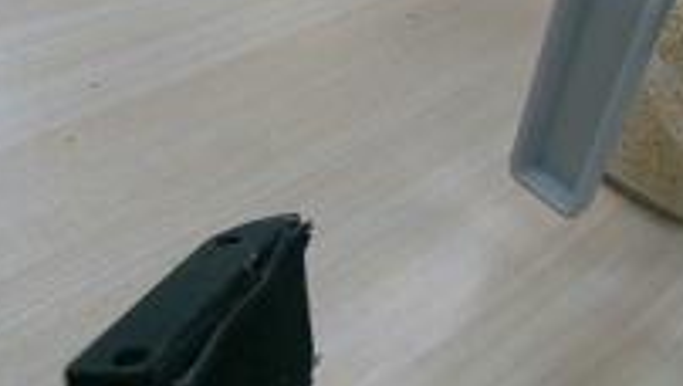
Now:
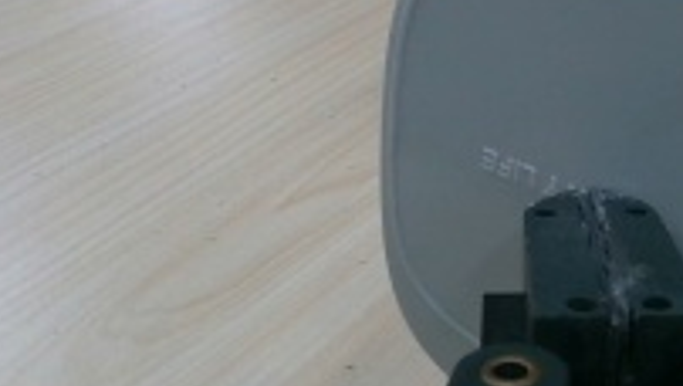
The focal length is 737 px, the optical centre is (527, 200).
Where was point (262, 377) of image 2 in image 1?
[323, 4]
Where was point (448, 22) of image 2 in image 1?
out of view
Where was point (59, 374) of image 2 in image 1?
out of view
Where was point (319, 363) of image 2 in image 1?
[382, 6]
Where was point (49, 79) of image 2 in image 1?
out of view
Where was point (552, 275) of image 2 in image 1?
out of view
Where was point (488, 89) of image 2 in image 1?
out of view
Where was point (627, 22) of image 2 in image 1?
out of view
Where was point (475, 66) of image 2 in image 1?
out of view
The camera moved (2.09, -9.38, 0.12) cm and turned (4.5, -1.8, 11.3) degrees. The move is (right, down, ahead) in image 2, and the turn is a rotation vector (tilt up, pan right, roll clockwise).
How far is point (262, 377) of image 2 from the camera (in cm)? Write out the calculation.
Same point in image 1: (323, 4)
Lens distortion: small
With the camera's turn undone = (323, 4) rotated by (-4.5, 1.8, -11.3) degrees = (323, 106)
Disparity in y = 106 - 377 = -271 px
Pixels from centre = 106 - 200 = -94 px
Depth = (focal length × move down - pixels from centre × move ahead) / disparity = (737 × (-9.38) - (-94) × 0.12) / (-271) = (-6913.06 - (-11.28)) / (-271) = -6901.78 / (-271) = 25.5 cm
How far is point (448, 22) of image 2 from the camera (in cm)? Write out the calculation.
Same point in image 1: out of view, so can't triangulate
Estimated depth ≈ 13.0 cm
